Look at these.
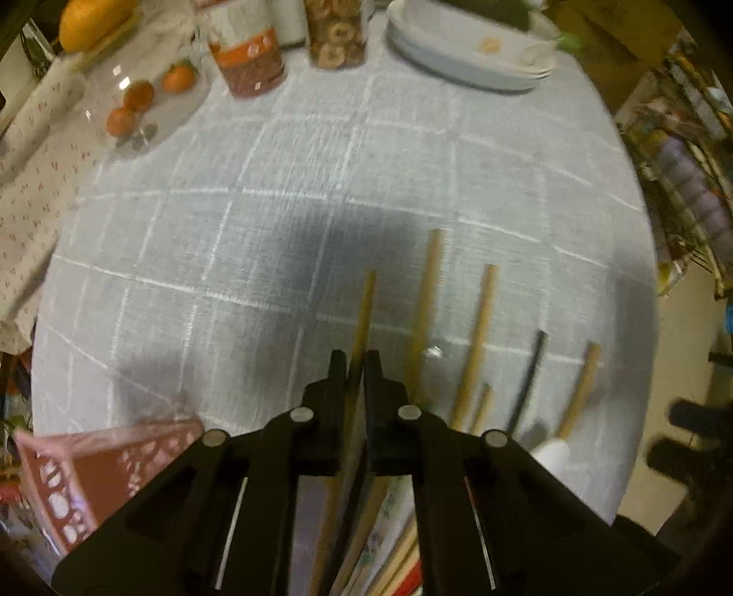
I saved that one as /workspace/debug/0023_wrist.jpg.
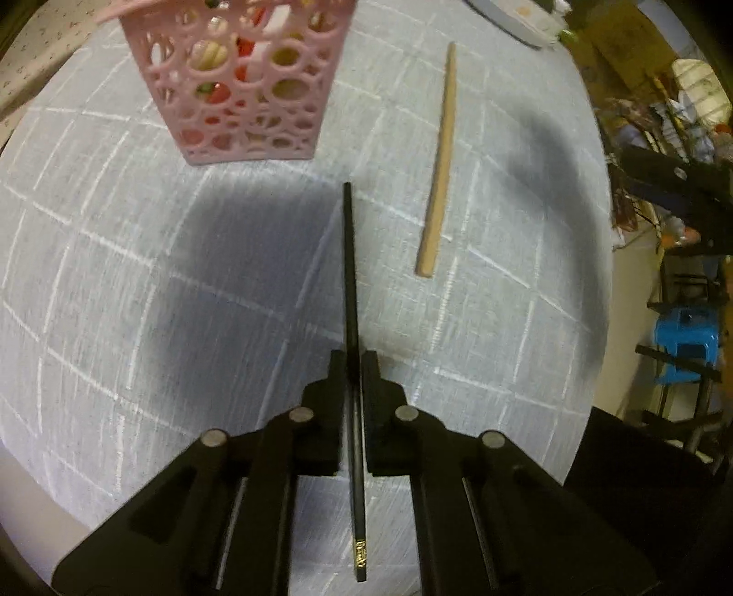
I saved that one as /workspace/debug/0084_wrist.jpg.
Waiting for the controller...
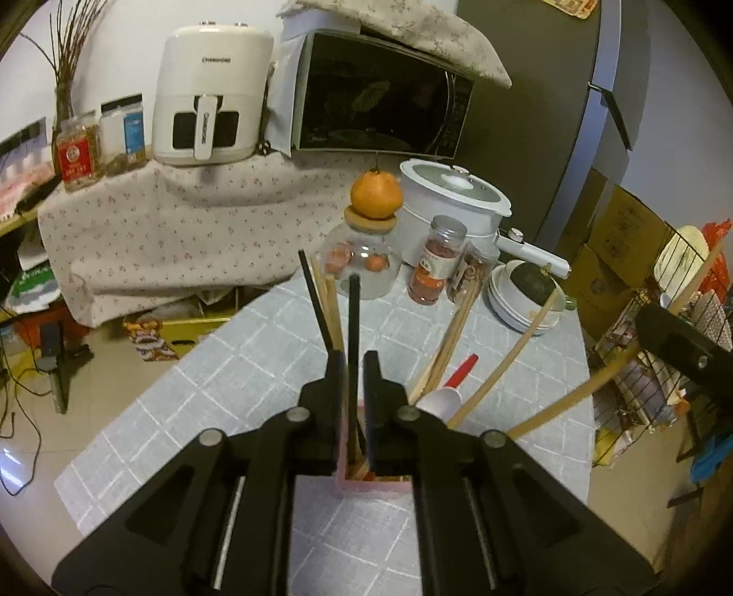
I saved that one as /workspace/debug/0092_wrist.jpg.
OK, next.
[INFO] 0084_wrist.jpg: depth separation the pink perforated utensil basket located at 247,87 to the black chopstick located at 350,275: 2.2 inches
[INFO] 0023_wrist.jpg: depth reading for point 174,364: 6.1 inches
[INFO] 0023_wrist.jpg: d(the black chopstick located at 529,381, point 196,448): 6.7 inches
